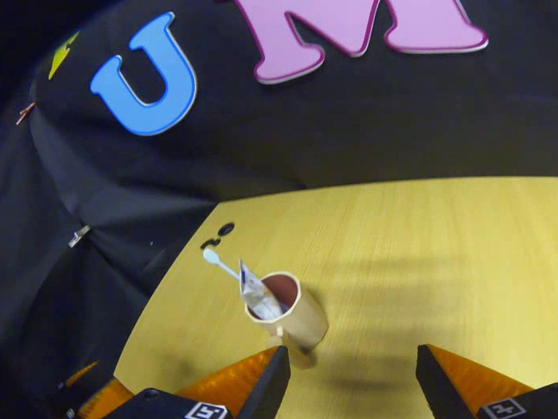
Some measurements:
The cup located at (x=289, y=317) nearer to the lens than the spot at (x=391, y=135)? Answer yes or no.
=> Yes
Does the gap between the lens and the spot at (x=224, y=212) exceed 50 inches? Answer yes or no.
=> No
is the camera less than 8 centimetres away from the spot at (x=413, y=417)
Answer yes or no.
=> No
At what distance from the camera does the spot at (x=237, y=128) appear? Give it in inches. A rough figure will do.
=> About 20 inches
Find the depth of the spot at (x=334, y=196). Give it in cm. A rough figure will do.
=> About 59 centimetres
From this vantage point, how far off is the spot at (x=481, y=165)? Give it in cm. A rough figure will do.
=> About 39 centimetres
